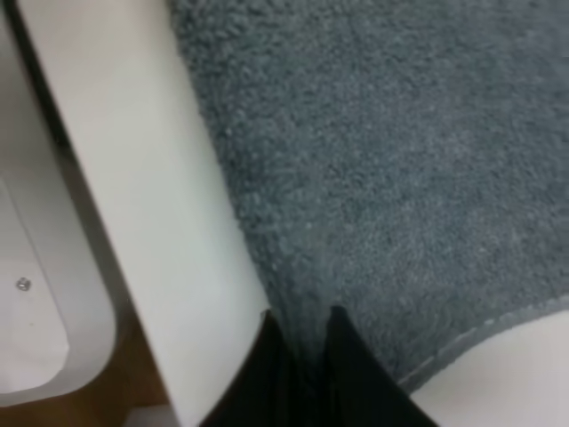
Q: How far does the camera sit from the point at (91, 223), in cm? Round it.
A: 35cm
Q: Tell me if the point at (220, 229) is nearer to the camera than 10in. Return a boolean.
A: True
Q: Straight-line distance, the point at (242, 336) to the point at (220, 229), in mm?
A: 40mm
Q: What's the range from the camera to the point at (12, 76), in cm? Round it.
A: 31cm
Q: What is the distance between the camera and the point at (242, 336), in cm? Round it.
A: 19cm
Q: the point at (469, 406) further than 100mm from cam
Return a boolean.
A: True
